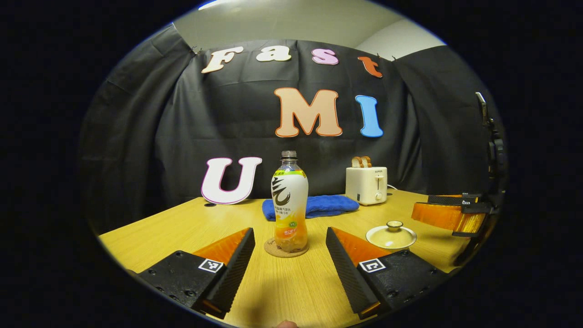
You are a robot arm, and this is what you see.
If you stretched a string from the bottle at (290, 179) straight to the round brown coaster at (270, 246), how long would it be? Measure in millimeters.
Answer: My estimate is 169 mm.
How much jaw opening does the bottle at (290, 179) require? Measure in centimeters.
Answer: 5.3 cm or so.
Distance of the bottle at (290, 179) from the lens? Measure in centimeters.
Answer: The depth is 21.4 cm.
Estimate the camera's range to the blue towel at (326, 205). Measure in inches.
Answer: It's roughly 17.2 in from the lens.
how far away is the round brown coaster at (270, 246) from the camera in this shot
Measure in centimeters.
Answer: Looks like 24.9 cm.
